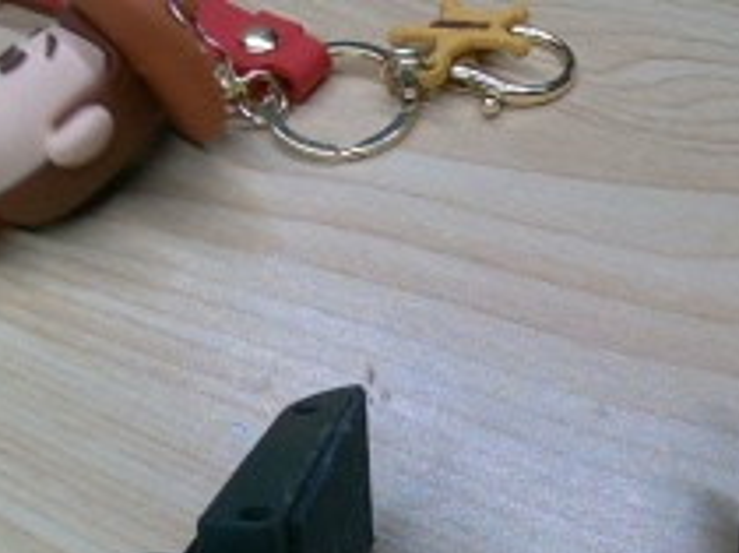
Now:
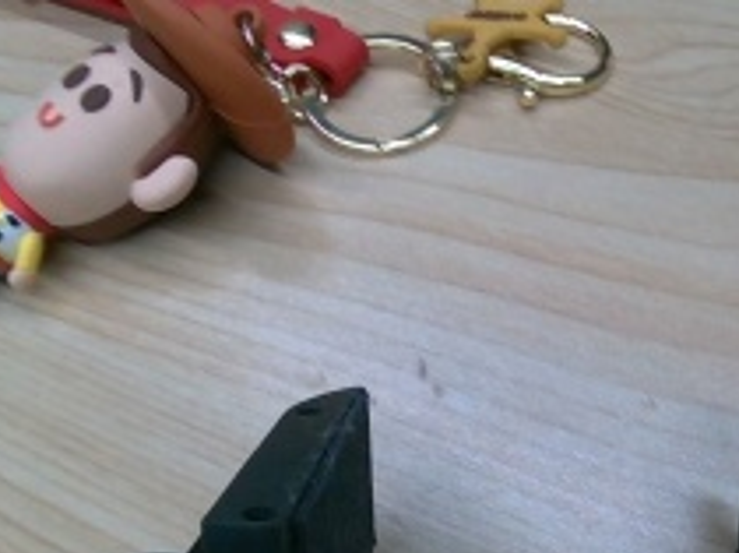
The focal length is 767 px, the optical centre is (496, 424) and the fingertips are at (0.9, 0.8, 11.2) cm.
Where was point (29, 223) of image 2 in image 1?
out of view
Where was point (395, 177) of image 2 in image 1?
[353, 183]
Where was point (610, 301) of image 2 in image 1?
[565, 308]
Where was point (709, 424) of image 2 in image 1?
[661, 433]
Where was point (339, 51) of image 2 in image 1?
[300, 57]
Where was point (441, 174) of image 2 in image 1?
[400, 180]
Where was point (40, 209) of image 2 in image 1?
out of view
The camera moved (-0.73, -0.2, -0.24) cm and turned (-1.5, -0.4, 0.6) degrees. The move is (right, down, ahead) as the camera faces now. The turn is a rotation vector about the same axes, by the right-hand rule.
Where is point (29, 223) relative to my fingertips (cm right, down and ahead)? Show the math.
Same point in image 1: out of view, so can't triangulate
Estimated depth: about 12.6 cm
Right of the camera = (x - centre x) * depth / focal length = (29 - 496) * 12.6 / 767 = -7.7 cm
Down from the camera = (y - centre y) * depth / focal length = (223 - 424) * 12.6 / 767 = -3.3 cm
Offset = (right, down, depth) - fingertips = (-7.7, -3.3, 12.6) - (0.9, 0.8, 11.2) = (-8.6, -4.1, 1.4) cm
Between the fingers? no
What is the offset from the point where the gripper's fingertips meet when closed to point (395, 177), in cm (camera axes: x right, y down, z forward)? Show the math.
Same point in image 1: (353, 183)
Lens distortion: small
Corrected for the turn = (353, 183) rotated by (1.5, 0.4, -0.6) degrees = (355, 163)
Disparity in x = 355 - 395 = -40 px
Pixels from centre = 355 - 496 = -141 px
Depth = (focal length * move right - pixels from centre * move ahead) / disparity = (767 * (-0.73) - (-141) * (-0.24)) / (-40) = (-559.91 - 33.84) / (-40) = -593.75 / (-40) = 14.8 cm
Right of the camera = (x - centre x) * depth / focal length = (395 - 496) * 14.8 / 767 = -1.9 cm
Down from the camera = (y - centre y) * depth / focal length = (177 - 424) * 14.8 / 767 = -4.8 cm
Offset = (right, down, depth) - fingertips = (-1.9, -4.8, 14.8) - (0.9, 0.8, 11.2) = (-2.8, -5.6, 3.6) cm
Between the fingers? no
